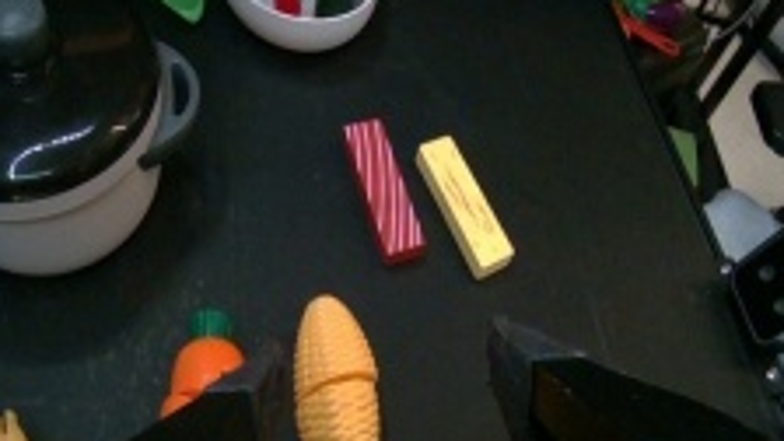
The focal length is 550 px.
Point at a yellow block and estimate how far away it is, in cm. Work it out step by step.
Location: (463, 204)
Opposite edges: (442, 216), (485, 194)
Apparent size = √((485 − 442)² + (216 − 194)²) = 48 px
Actual size ≈ 2.9 cm
Depth = focal length × actual size ÷ apparent size = 550 × 2.9 ÷ 48 = 33.2 cm
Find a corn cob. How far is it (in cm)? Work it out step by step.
Location: (341, 397)
Opposite edges: (295, 407), (379, 403)
Apparent size = √((379 − 295)² + (407 − 403)²) = 84 px
Actual size ≈ 3.7 cm
Depth = focal length × actual size ÷ apparent size = 550 × 3.7 ÷ 84 = 24.2 cm
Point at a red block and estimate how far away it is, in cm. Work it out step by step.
Location: (386, 187)
Opposite edges: (361, 198), (404, 183)
Apparent size = √((404 − 361)² + (198 − 183)²) = 46 px
Actual size ≈ 2.7 cm
Depth = focal length × actual size ÷ apparent size = 550 × 2.7 ÷ 46 = 32.3 cm
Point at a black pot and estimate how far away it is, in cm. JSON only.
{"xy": [33, 117], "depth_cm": 22.4}
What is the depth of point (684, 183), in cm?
40.5
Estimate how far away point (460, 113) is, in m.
0.381
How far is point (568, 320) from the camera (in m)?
0.327
